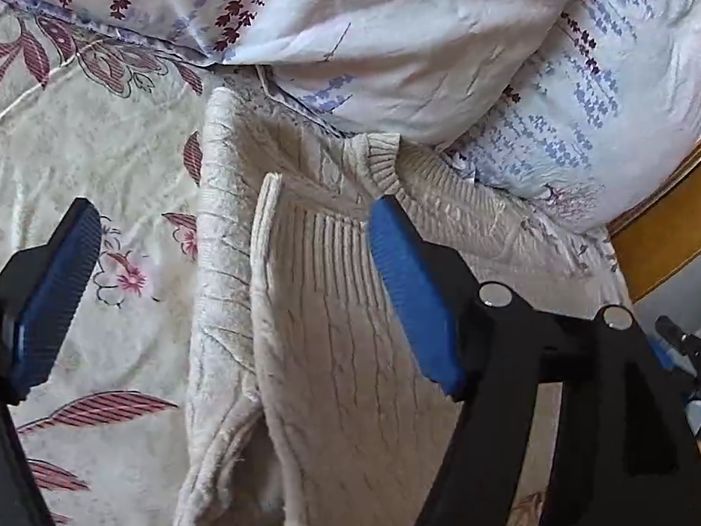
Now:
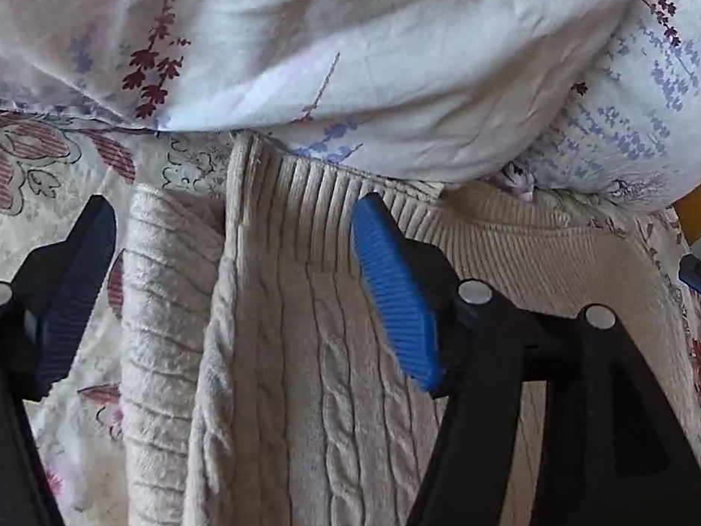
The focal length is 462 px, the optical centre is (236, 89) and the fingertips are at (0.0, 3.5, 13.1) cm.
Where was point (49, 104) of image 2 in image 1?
[149, 34]
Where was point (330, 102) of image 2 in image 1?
[340, 52]
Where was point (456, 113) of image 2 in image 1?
[416, 78]
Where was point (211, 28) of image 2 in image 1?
out of view
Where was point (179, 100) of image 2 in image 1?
[245, 42]
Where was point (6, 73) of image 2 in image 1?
[141, 1]
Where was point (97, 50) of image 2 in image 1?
out of view
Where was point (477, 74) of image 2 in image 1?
[431, 48]
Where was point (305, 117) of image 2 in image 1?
[324, 60]
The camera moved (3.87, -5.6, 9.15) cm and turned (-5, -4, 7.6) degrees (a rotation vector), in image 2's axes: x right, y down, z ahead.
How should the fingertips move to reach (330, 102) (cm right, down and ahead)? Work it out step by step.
In image 1: (340, 52)
Lens distortion: small
With the camera's turn undone = (340, 52) rotated by (5, 4, -7.6) degrees = (367, -6)
Disparity in y = -6 − 102 = -108 px
Pixels from centre = -6 − 89 = -95 px
Depth = (focal length × move down − pixels from centre × move ahead) / disparity = (462 × (-5.6) − (-95) × 9.15) / (-108) = (-2587.2 − (-869.25)) / (-108) = -1717.95 / (-108) = 15.9 cm
Right of the camera = (x − centre x) × depth / focal length = (330 − 236) × 15.9 / 462 = 3.2 cm
Down from the camera = (y − centre y) × depth / focal length = (102 − 89) × 15.9 / 462 = 0.4 cm
From the fingertips = (right, down, depth) − fingertips = (3.2, 0.4, 15.9) − (0.0, 3.5, 13.1) = (3.2, -3.1, 2.8) cm
Between the fingers? no
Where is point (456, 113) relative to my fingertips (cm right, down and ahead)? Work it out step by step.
In image 1: (416, 78)
Lens distortion: significant, but it mostly cancels in the depth
With the camera's turn undone = (416, 78) rotated by (5, 4, -7.6) degrees = (450, 10)
Disparity in y = 10 − 113 = -103 px
Pixels from centre = 10 − 89 = -79 px
Depth = (focal length × move down − pixels from centre × move ahead) / disparity = (462 × (-5.6) − (-79) × 9.15) / (-103) = (-2587.2 − (-722.85)) / (-103) = -1864.35 / (-103) = 18.1 cm
Right of the camera ≈ 9.4 cm
Down from the camera ≈ 1.0 cm
From the fingertips = (right, down, depth) − fingertips = (9.4, 1.0, 18.1) − (0.0, 3.5, 13.1) = (9.4, -2.5, 5.0) cm
Between the fingers? no
